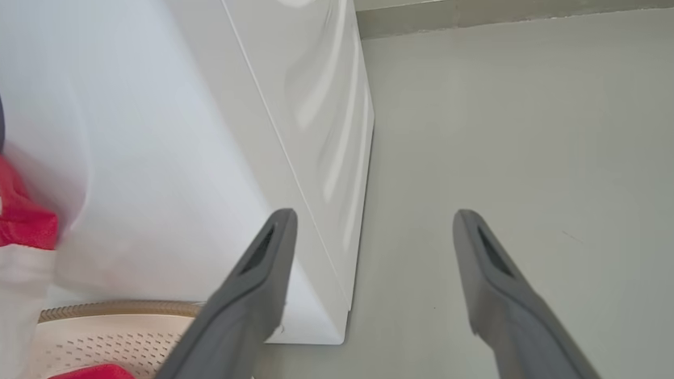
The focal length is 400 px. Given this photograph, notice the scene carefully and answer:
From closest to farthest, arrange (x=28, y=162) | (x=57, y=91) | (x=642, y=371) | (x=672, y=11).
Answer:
(x=57, y=91) → (x=28, y=162) → (x=642, y=371) → (x=672, y=11)

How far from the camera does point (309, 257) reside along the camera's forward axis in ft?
1.242

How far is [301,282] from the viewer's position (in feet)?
1.212

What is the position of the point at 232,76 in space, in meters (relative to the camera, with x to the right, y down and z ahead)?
(-0.067, -0.071, 0.253)

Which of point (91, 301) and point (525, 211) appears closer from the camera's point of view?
point (91, 301)

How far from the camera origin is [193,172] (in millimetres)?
276

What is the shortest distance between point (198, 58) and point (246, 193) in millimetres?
100

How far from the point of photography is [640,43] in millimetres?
840

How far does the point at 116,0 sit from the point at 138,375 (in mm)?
451

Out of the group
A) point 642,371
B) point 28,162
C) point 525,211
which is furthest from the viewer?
point 525,211

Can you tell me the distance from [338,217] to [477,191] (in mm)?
277

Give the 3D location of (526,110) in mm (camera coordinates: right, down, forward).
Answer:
(376, -158, 764)

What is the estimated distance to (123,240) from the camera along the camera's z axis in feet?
1.153

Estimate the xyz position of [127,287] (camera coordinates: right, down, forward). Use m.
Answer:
(-0.215, 0.101, 0.414)

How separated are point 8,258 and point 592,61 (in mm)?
1021

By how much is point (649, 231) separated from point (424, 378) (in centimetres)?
38.0

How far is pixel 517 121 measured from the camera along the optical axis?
2.447 feet

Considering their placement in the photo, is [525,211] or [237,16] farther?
[525,211]

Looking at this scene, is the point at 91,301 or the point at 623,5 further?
the point at 623,5

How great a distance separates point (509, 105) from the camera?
784 millimetres

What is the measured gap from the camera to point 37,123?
0.958 ft

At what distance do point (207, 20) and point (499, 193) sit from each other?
0.534 meters

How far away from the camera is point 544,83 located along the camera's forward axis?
2.667ft
